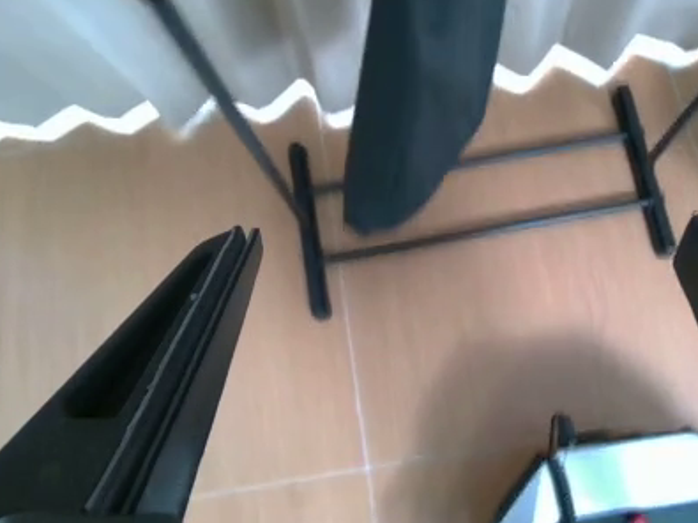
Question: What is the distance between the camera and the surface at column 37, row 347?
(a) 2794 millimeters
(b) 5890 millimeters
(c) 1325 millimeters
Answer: c

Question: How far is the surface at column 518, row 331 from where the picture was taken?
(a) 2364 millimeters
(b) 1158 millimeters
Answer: b

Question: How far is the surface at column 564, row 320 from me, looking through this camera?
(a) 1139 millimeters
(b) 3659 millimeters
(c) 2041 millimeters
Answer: a

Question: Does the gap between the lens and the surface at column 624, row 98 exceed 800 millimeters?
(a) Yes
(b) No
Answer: a

